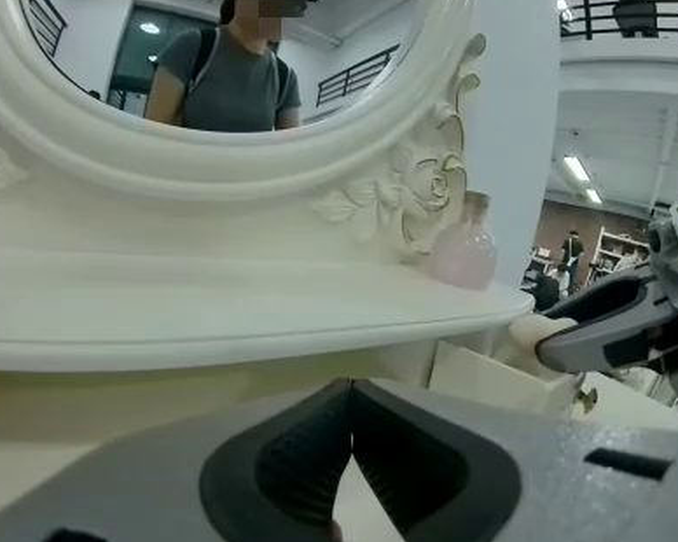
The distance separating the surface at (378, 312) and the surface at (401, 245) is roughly 14.4 centimeters.
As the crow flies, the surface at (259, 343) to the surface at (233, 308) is 3.1 centimeters.
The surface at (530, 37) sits 35.4 centimeters from the camera.
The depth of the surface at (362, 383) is 10.1 centimeters.
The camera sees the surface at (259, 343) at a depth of 11.6 centimeters.
